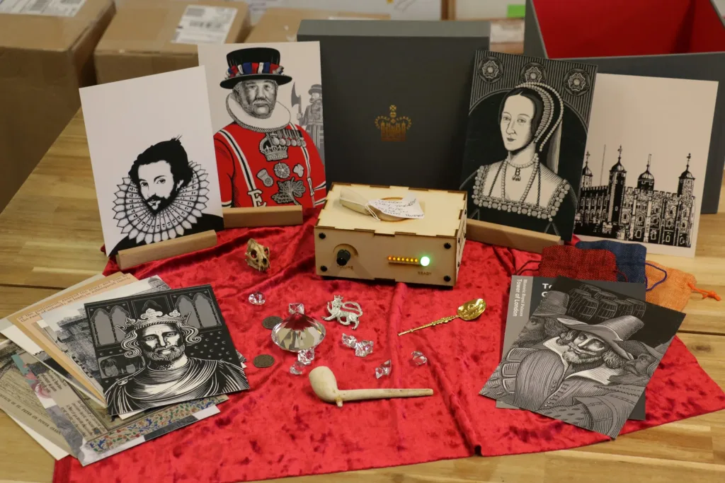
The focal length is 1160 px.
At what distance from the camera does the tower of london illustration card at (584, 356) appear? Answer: around 1.13 m
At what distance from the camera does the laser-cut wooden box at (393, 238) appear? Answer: around 1.23 m
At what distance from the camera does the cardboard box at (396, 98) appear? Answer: around 1.34 m
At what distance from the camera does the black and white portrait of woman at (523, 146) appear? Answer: around 1.29 m
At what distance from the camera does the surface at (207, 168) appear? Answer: around 1.31 m
